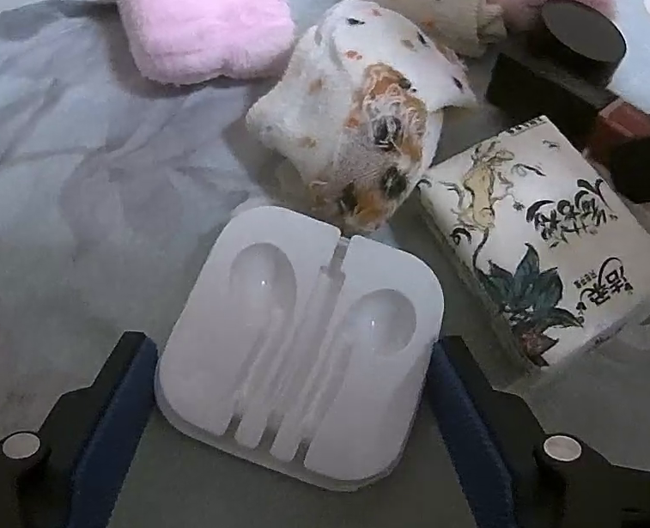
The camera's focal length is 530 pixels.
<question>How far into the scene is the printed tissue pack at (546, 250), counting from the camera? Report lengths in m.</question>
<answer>0.128 meters</answer>
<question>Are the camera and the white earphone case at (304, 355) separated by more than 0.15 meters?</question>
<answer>no</answer>
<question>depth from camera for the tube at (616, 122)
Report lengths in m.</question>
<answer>0.145 meters</answer>
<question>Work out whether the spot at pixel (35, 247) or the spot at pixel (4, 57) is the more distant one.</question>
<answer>the spot at pixel (4, 57)</answer>
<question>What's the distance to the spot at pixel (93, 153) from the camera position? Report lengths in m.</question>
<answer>0.160 meters</answer>
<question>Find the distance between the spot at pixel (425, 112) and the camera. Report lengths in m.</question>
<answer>0.140 meters</answer>
